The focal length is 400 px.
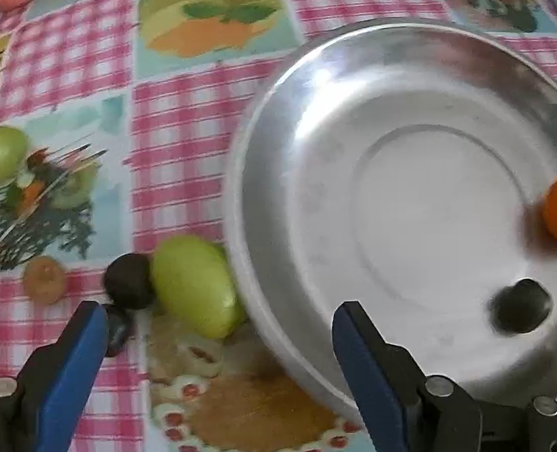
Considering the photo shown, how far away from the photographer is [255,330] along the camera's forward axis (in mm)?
188

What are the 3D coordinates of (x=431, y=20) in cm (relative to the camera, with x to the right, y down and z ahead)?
(10.1, -12.6, 21.5)

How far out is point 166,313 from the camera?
0.630 feet

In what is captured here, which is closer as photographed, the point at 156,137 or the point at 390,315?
the point at 390,315

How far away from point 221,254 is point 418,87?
164 mm

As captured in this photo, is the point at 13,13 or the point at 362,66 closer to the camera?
the point at 362,66

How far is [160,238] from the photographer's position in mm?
207

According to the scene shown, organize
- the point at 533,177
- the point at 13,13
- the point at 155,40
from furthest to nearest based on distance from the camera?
the point at 13,13 → the point at 155,40 → the point at 533,177

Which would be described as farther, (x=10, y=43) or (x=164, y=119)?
(x=10, y=43)

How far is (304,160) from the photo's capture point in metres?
0.216

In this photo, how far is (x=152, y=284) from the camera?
180 millimetres

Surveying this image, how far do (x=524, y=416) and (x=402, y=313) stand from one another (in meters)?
0.116

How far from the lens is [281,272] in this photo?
0.187 m

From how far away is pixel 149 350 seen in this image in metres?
0.185

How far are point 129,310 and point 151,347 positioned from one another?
0.91 inches

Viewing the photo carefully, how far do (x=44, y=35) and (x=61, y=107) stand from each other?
9.8 cm

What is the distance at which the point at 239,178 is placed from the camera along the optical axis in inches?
7.15

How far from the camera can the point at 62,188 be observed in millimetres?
220

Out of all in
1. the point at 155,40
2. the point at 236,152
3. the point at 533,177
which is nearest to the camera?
the point at 236,152

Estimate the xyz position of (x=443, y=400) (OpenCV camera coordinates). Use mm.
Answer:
(36, 37, 74)

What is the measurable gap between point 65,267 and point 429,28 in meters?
0.261

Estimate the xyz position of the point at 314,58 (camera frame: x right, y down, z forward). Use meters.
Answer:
(0.023, -0.093, 0.209)

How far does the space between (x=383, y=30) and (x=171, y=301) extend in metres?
0.192
